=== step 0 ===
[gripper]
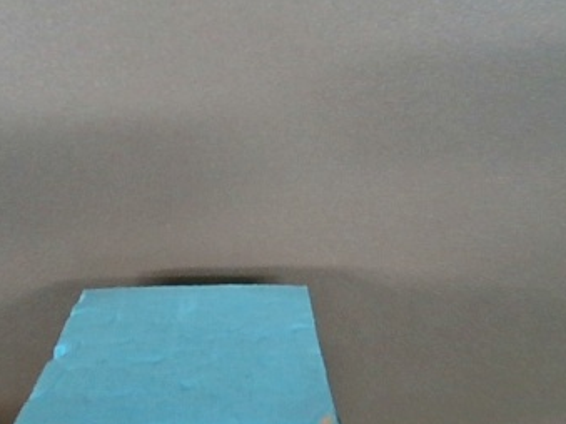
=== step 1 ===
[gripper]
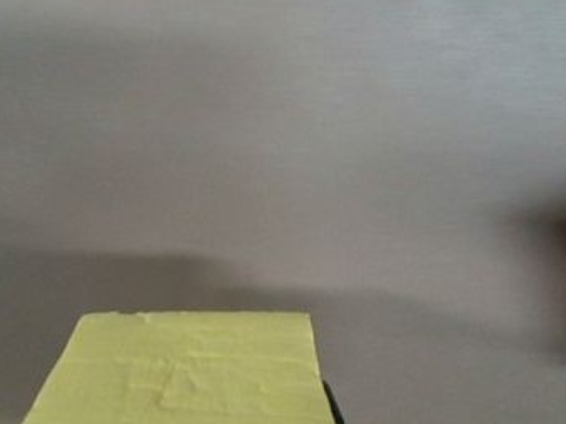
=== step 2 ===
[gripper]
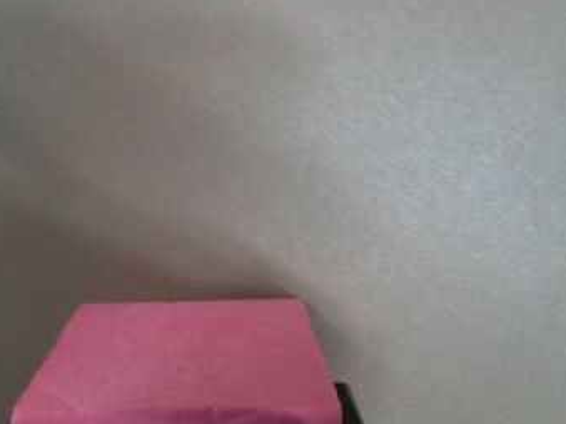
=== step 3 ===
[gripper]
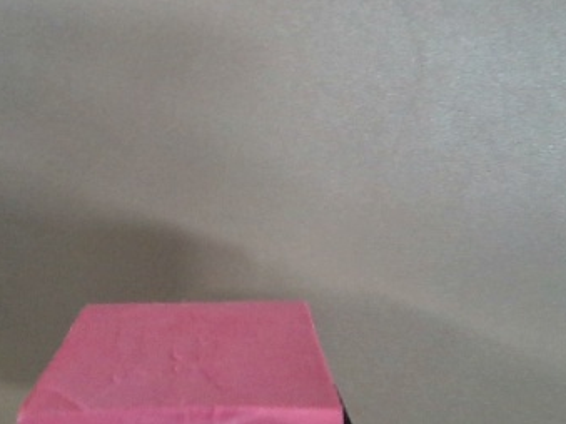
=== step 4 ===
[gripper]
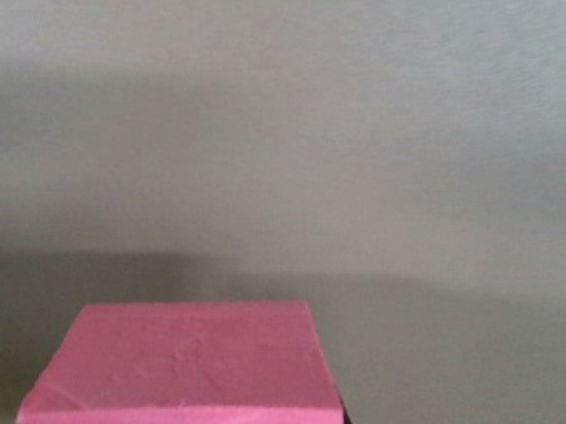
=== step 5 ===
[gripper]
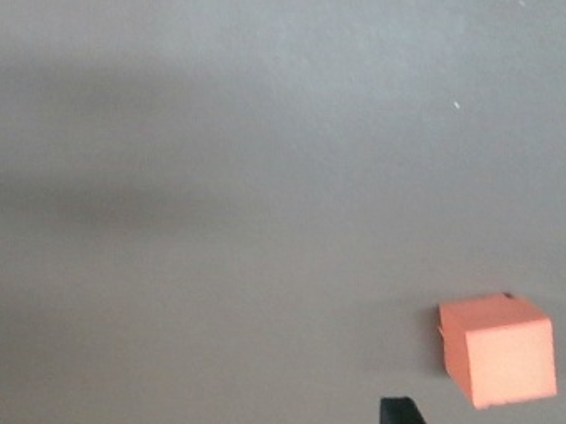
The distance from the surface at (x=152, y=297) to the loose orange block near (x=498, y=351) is 259mm.
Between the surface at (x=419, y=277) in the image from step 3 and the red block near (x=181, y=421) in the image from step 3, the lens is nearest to the red block near (x=181, y=421) in the image from step 3.
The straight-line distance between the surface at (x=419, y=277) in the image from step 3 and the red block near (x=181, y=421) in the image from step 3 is 141mm.
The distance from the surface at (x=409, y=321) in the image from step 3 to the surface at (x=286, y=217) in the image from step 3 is 59mm.
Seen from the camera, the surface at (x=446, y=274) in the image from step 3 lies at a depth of 236mm.
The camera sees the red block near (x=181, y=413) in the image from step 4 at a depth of 116mm.
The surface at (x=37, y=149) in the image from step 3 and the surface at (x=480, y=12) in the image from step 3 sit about 155mm from each other.
